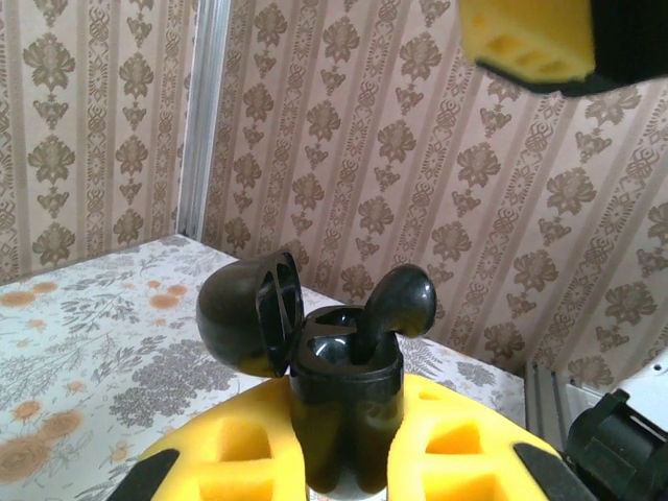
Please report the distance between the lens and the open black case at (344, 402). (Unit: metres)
0.076 m.
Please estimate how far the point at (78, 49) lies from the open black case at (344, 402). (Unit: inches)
27.6 in.
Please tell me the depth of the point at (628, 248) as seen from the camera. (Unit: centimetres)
59.8 cm.
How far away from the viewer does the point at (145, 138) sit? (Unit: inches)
28.9 in.
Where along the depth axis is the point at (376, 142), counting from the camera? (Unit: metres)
0.706 m.
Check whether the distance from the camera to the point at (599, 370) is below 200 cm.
Yes.
